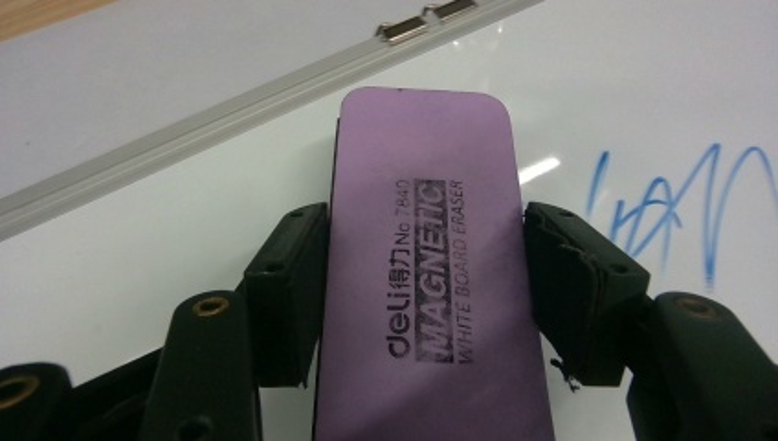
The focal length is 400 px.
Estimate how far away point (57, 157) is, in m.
0.17
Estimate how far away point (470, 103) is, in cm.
10.6
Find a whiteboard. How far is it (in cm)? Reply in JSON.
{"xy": [630, 79], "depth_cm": 15.7}
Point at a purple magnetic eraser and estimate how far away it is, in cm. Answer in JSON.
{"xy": [433, 377], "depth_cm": 7.7}
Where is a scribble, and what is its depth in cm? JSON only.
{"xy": [663, 197], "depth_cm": 13.5}
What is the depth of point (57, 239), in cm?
14.2
